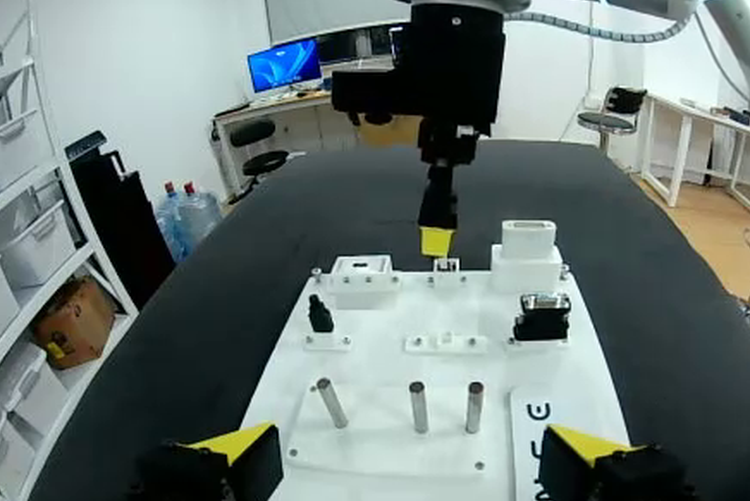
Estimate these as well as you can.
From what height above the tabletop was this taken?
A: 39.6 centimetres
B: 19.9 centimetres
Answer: B
